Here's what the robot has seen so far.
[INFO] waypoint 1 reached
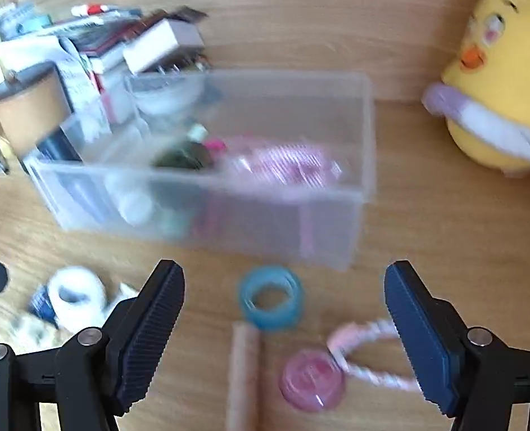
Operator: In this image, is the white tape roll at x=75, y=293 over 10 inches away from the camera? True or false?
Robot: false
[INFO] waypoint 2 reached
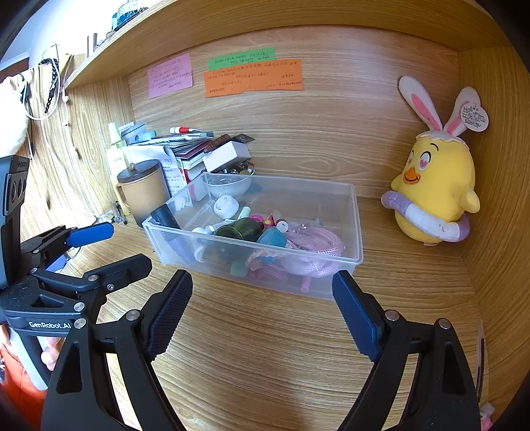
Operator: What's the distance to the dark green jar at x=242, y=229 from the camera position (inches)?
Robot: Depth: 8.9 inches.
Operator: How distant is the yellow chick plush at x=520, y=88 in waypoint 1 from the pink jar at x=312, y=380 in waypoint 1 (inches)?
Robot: Looks like 9.7 inches.
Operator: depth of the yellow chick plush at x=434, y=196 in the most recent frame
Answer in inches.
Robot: The camera is 7.8 inches from the yellow chick plush at x=434, y=196 in the most recent frame.
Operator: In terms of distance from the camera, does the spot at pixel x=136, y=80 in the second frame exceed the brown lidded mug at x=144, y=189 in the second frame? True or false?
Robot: true
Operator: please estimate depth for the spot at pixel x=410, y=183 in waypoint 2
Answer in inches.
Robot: About 9.4 inches.
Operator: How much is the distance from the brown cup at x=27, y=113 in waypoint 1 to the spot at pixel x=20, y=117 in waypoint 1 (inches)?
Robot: Looks like 0.4 inches.
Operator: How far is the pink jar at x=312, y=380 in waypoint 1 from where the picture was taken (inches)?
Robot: Looks like 6.5 inches.
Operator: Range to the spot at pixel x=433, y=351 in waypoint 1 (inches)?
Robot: 2.8 inches or so.
